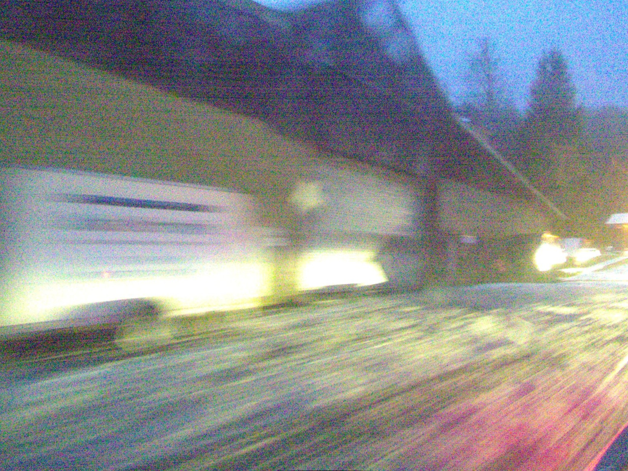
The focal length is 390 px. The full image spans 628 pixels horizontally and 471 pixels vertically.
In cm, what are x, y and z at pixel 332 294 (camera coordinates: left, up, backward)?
(-55, -164, -1138)

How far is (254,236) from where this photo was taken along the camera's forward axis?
9.10 meters

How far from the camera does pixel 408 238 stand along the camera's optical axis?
14.2 meters

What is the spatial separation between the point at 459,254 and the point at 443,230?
6.11ft

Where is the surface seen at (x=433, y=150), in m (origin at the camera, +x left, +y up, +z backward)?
(-4.45, 3.06, -14.35)

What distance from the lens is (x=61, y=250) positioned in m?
4.90

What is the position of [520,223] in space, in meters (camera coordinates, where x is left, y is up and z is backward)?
(-10.79, 0.57, -19.94)

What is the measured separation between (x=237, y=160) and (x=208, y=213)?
2.98 m

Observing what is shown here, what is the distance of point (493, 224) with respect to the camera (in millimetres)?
17841

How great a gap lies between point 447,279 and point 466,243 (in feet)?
6.90

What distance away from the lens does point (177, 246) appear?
582 cm

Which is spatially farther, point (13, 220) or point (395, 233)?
point (395, 233)

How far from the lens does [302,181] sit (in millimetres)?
10143

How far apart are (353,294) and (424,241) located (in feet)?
16.4

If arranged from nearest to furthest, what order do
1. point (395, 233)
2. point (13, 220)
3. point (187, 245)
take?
point (13, 220) → point (187, 245) → point (395, 233)

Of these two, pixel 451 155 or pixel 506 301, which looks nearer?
pixel 506 301

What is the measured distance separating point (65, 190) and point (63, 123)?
237 cm

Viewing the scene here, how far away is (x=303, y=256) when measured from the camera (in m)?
10.1

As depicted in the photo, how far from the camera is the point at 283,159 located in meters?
9.64

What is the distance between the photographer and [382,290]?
40.2 ft

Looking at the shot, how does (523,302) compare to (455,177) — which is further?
(455,177)

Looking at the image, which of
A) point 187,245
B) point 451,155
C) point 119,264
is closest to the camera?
point 119,264

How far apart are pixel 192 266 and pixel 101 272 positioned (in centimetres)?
121
